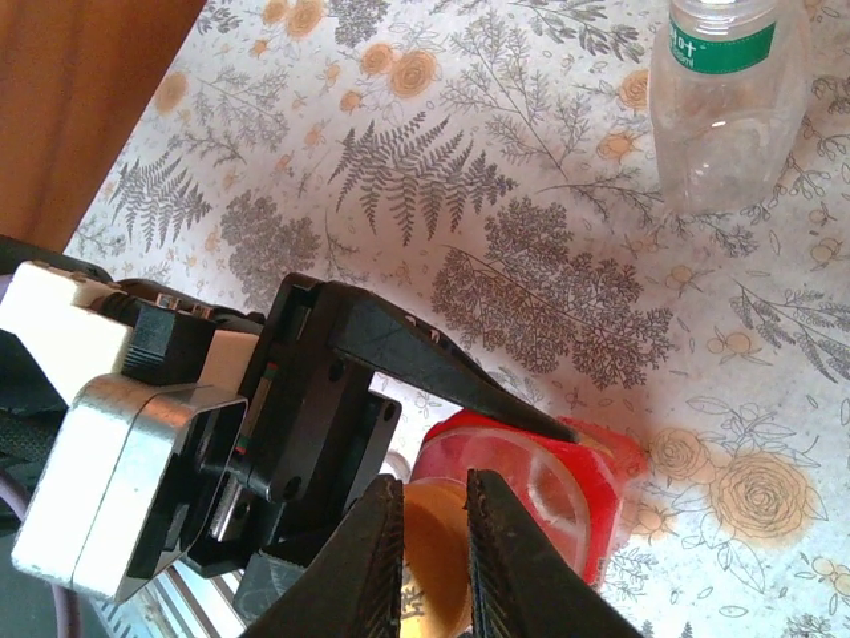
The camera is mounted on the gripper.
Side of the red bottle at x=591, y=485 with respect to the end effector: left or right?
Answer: Right.
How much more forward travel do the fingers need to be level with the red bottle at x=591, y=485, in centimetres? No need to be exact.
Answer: 3 cm.
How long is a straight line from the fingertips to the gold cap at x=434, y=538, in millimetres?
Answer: 7 mm.
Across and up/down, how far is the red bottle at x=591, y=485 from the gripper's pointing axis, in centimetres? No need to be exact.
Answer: 4 cm to the right, then 3 cm down.
